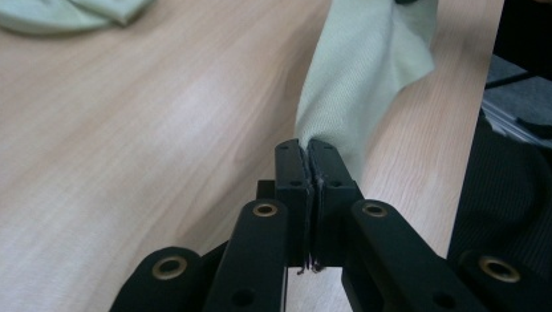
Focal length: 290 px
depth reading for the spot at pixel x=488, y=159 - 21 cm
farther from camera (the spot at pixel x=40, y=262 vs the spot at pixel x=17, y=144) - the spot at pixel x=17, y=144
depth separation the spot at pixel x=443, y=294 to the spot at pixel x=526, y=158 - 18 cm
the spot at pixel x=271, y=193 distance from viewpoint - 9 cm
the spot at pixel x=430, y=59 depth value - 20 cm
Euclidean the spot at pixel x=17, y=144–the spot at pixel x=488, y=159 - 30 cm
